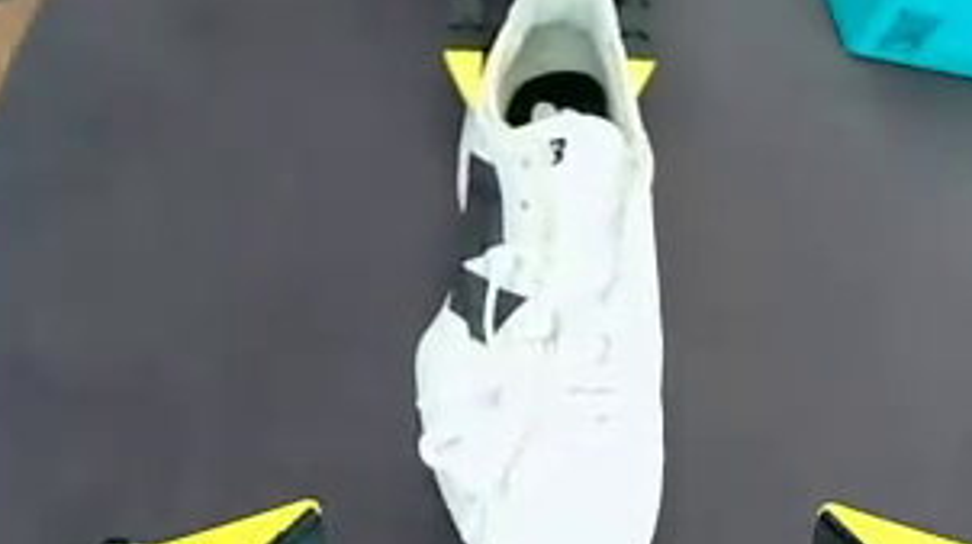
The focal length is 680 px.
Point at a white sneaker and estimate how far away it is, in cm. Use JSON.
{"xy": [542, 346], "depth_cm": 27.2}
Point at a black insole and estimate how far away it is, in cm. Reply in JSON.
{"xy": [571, 91], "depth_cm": 35.9}
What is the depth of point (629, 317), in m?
0.282
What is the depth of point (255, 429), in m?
0.305
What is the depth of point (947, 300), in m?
0.398
